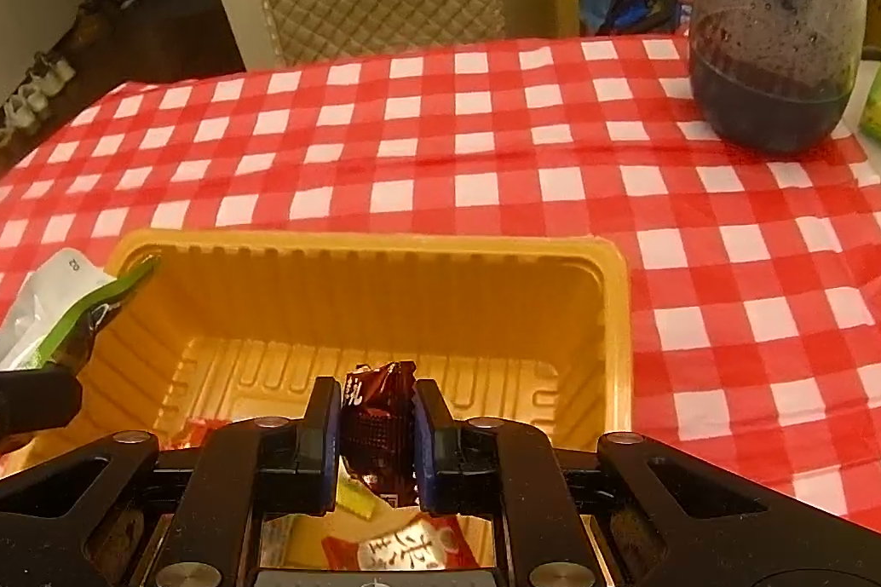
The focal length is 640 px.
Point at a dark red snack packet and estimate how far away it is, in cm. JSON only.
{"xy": [377, 396], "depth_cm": 12.6}
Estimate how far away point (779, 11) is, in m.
0.311
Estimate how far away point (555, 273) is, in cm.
28.2
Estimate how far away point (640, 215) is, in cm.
36.7
